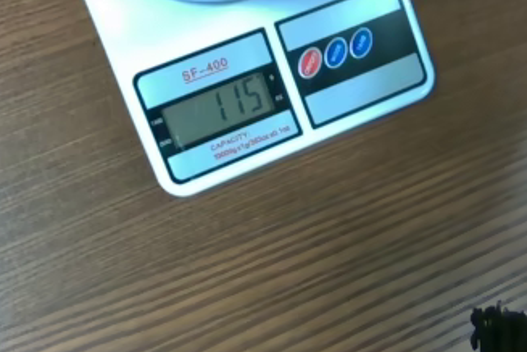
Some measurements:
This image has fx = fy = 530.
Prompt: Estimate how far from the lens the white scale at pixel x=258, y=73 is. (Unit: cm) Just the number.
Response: 25.3

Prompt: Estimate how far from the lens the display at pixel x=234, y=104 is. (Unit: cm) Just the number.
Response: 25.1

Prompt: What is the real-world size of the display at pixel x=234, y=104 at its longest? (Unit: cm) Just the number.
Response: 5.0

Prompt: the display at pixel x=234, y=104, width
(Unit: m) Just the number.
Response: 0.020

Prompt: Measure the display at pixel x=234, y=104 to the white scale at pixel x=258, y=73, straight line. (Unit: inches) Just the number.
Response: 0.7

